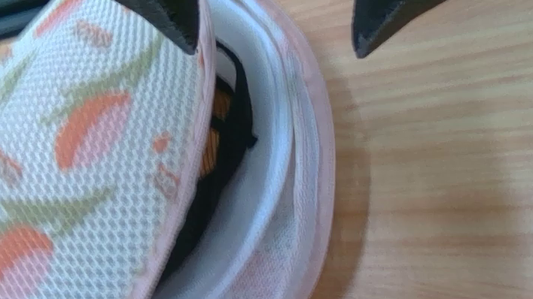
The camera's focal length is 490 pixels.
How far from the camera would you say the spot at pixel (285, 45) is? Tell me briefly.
Roughly 181 mm.

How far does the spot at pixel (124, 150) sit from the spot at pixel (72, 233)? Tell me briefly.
Around 31 mm, point to point.

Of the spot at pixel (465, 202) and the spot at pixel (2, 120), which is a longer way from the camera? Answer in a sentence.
The more distant is the spot at pixel (2, 120).

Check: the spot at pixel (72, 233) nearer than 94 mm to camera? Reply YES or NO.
NO

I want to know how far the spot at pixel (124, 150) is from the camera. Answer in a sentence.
I'd estimate 163 mm.

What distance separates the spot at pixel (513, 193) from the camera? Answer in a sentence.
The depth is 156 mm.

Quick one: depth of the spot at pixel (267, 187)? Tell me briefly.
170 mm or so.

